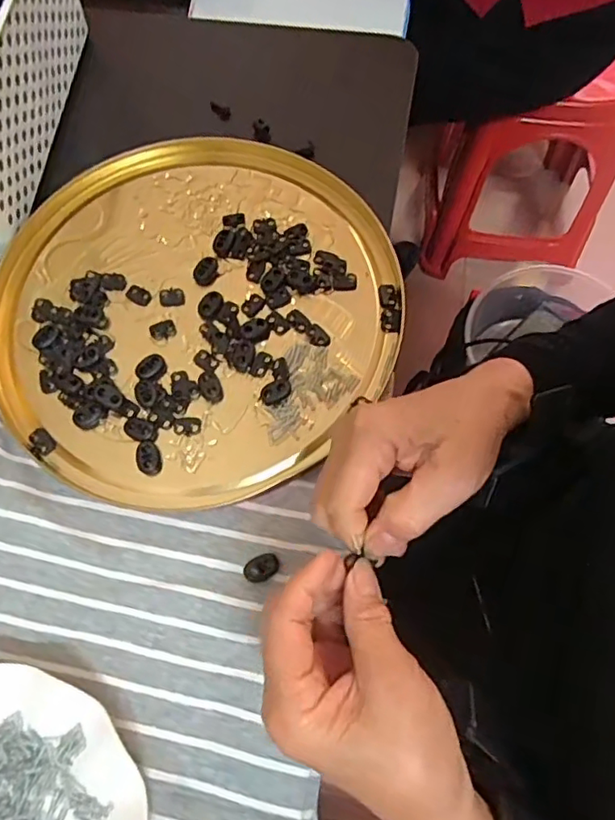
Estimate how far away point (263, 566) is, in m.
0.352
